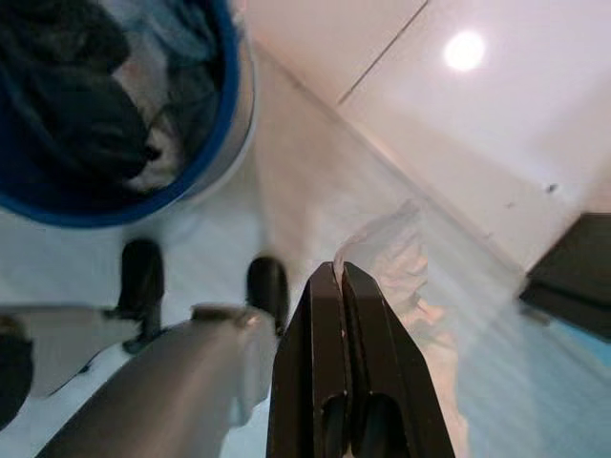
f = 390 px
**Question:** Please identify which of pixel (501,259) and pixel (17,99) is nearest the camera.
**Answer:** pixel (17,99)

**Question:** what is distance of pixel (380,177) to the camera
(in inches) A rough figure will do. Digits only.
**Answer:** 25

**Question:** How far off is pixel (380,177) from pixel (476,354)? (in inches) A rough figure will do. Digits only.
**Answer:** 14

